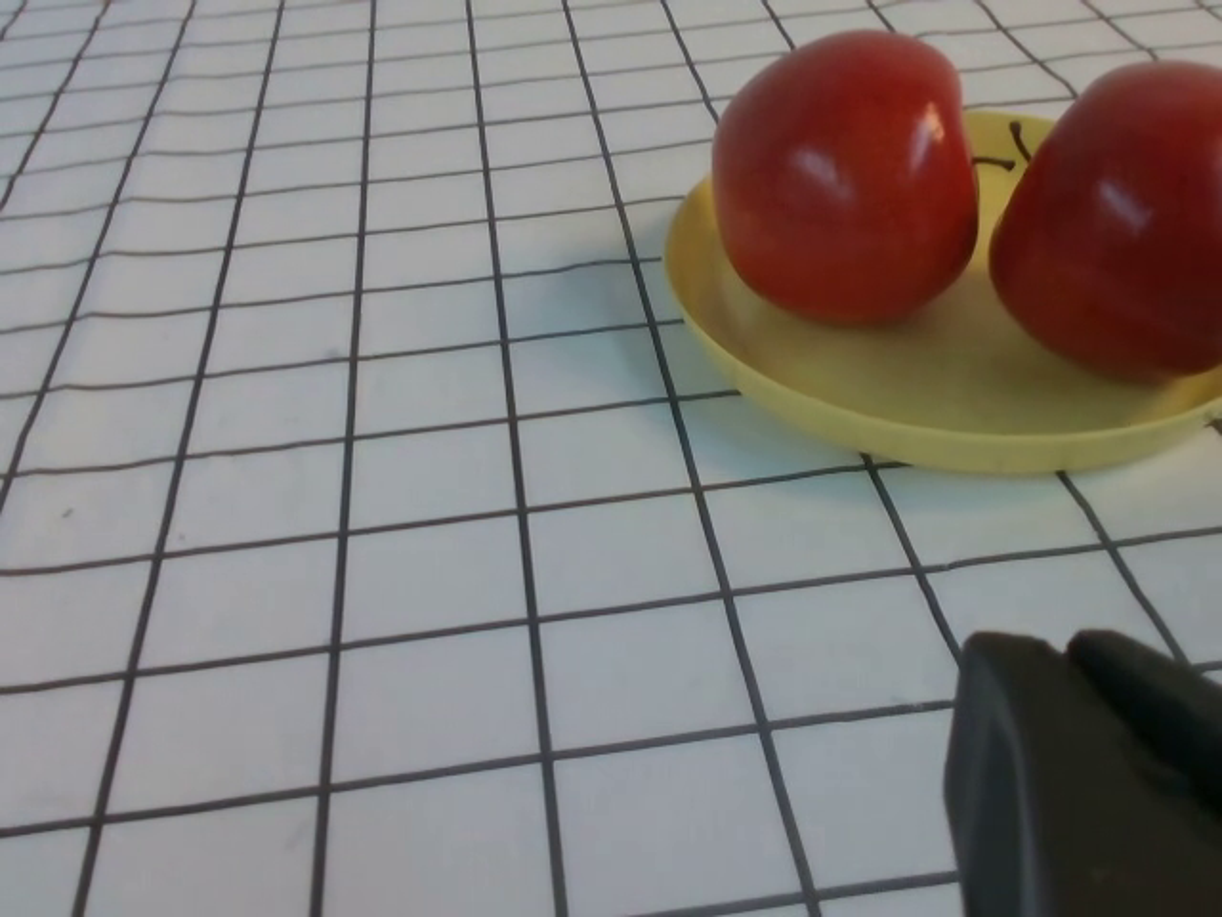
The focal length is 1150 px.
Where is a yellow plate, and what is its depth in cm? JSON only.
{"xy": [917, 402], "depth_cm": 33.1}
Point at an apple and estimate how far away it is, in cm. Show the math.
Position in the image: (841, 172)
Edges: (819, 39), (867, 323)
Apparent span = sqrt((867 - 819)**2 + (323 - 39)**2) = 288 px
Physical span ~ 8.0 cm
Distance = focal length * physical span / apparent span = 1150 * 8.0 / 288 = 31.9 cm
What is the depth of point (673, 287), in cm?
34.8
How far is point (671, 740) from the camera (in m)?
0.253
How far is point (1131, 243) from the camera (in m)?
0.289
